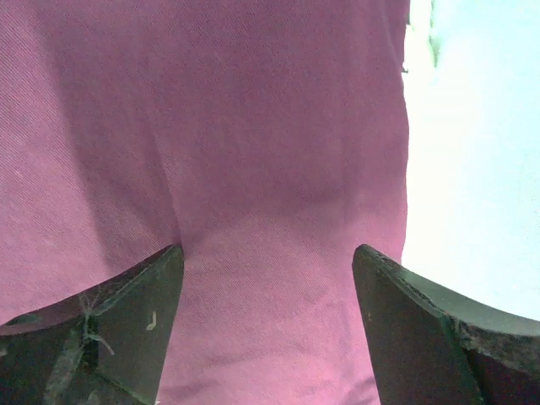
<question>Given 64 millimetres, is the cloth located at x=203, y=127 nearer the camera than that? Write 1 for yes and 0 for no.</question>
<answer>0</answer>
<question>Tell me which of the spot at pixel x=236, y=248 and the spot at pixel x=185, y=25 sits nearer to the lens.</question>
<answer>The spot at pixel x=185, y=25 is the nearer one.</answer>
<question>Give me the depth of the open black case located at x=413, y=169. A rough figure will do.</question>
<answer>I can't answer that: there isn't an open black case in the photo.</answer>
